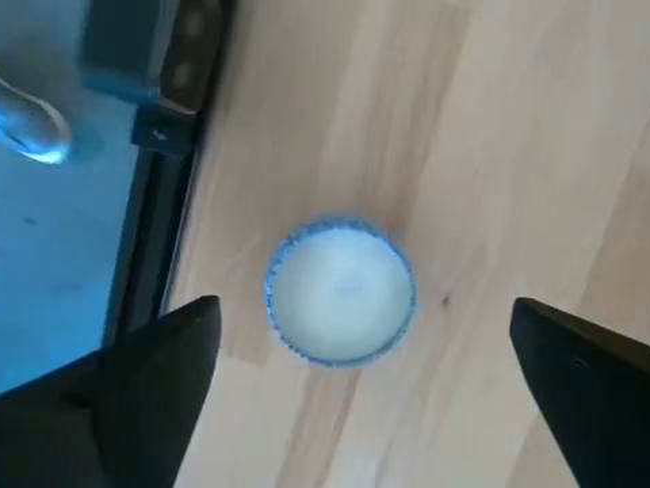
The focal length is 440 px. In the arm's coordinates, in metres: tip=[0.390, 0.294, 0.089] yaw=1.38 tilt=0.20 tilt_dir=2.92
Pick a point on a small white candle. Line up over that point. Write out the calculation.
Small white candle: pixel (340, 293)
Where the gripper would land: (356, 264)
Offset right in the picture ≈ -0.006 m
Offset up in the picture ≈ -0.012 m
Picture right, in the arm's axes = (cos(yaw), sin(yaw)) = (cos(1.38), sin(1.38)) = (0.190, 0.982)
Picture up, in the arm's axes = (-sin(yaw), cos(yaw)) = (-0.982, 0.190)
Move = offset right × picture right + offset up × picture up = -0.006 × (0.190, 0.982) + (-0.012) × (-0.982, 0.190) = (0.011, -0.008) m
Goal = tip + move = (0.390, 0.294) + (0.011, -0.008) = (0.401, 0.286) m
Distance to move = √(0.011² + (-0.008)²) = 0.014 m
Lined up before the move (within 0.02 m)? 0.014 < 0.02, so yes
